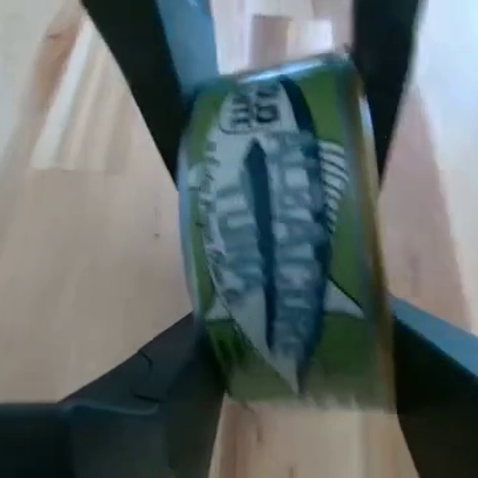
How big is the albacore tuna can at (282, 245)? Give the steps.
Physical size ≈ 5.8 cm
Endpoints: (265, 70), (298, 397)
Size in pixels = √((298 − 265)² + (397 − 70)²) = 329 px
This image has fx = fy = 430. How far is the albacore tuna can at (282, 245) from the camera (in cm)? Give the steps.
Depth = focal length × physical size ÷ size in pixels = 430 × 5.8 ÷ 329 = 7.6 cm
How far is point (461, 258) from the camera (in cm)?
16.9
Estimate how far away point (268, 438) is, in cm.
13.3
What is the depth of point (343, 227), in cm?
6.8
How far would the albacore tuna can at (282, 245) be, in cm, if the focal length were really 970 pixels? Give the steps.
Depth = focal length × physical size ÷ size in pixels = 970 × 5.8 ÷ 329 = 17.1 cm
